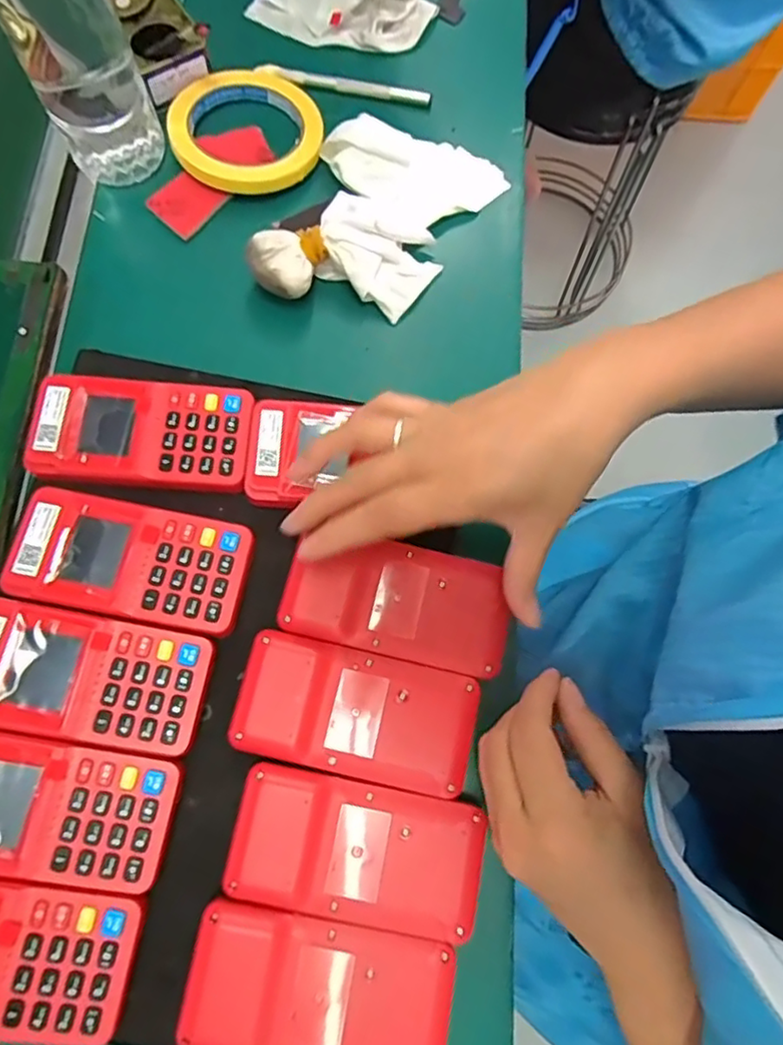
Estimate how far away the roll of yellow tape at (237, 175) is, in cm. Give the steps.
Endpoints: (166, 132), (324, 132)
True size: about 10.7 cm
Size in the image = 324 - 166 = 158 px
Focal length: about 620 px
Distance from the camera = focal length * true size / size in the image = 620 * 10.7 / 158 = 42.0 cm
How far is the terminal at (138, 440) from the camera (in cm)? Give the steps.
Endpoints: (30, 423), (248, 442)
True size: about 12.7 cm
Size in the image = sqrt((248 - 30)^2 + (442 - 423)^2) = 219 px
Distance from the camera = focal length * true size / size in the image = 620 * 12.7 / 219 = 36.0 cm
